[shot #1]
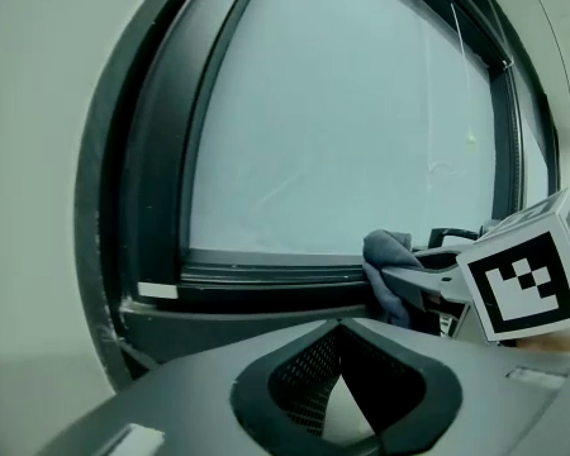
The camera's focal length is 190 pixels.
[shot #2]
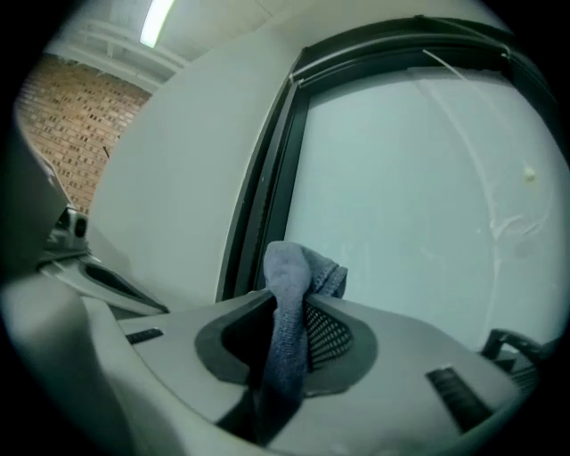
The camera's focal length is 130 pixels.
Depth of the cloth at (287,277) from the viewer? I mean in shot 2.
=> Maybe 98 mm.
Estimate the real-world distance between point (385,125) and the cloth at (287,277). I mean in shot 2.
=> The distance is about 354 mm.
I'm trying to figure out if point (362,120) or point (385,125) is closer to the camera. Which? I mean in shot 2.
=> Point (385,125) is nearer.
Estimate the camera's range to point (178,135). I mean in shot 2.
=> That's 214 mm.
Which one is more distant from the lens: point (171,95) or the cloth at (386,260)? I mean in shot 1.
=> The farther one is the cloth at (386,260).
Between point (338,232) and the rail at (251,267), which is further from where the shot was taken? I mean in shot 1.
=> Point (338,232), it's more distant.
